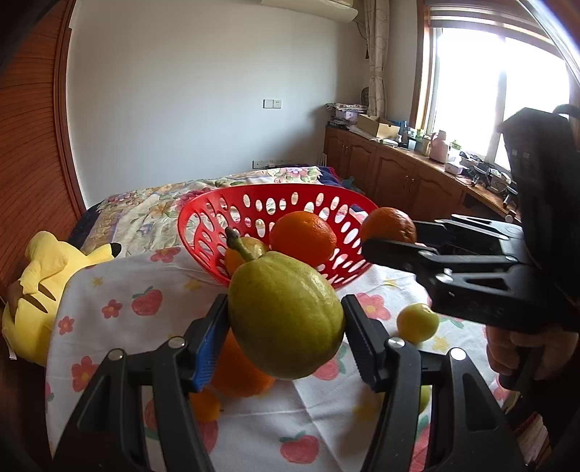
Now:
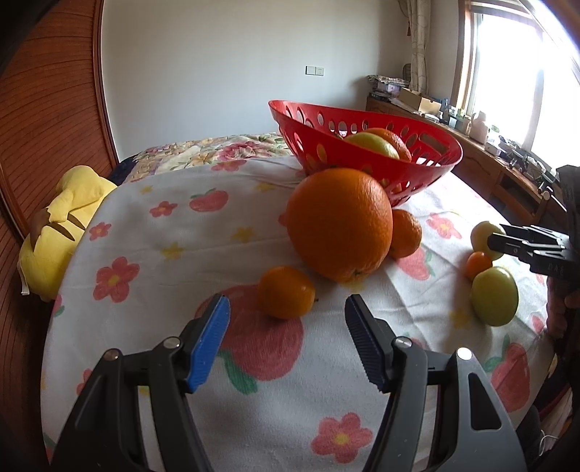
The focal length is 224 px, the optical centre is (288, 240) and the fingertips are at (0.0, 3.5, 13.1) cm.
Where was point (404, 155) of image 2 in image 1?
[328, 239]
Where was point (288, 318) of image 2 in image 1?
[203, 422]
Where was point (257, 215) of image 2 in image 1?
[185, 319]
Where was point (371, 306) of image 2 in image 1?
[272, 410]
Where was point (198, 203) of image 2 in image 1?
[138, 305]
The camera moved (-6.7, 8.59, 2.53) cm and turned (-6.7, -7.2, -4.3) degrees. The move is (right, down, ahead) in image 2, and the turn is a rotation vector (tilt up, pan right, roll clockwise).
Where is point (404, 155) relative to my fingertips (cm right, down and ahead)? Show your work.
Match in image 1: (328, 239)
Lens distortion: too large to triangulate
Estimated depth ≈ 24.7 cm
Right of the camera ≈ 15.2 cm
Down from the camera ≈ -11.1 cm
From the fingertips = (right, down, depth) - fingertips = (15.2, -11.1, 24.7) - (0.0, 3.5, 13.1) = (15.2, -14.6, 11.6) cm
Would the fingertips close on that exact spot? no
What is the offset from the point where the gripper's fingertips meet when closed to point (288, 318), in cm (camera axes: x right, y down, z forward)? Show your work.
Match in image 1: (203, 422)
Lens distortion: too large to triangulate
Estimated depth ≈ 13.7 cm
Right of the camera ≈ 0.0 cm
Down from the camera ≈ 5.0 cm
From the fingertips = (right, down, depth) - fingertips = (0.0, 5.0, 13.7) - (0.0, 3.5, 13.1) = (0.0, 1.5, 0.6) cm
Would the fingertips close on that exact spot? maybe
